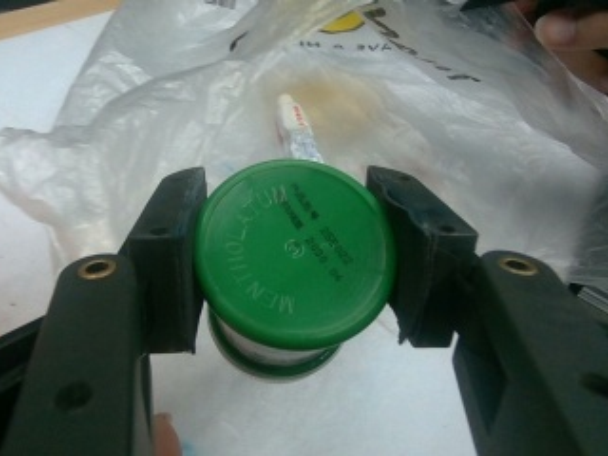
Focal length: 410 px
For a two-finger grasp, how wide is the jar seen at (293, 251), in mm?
Approx. 35 mm
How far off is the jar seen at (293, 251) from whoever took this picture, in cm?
Approx. 7.2 cm
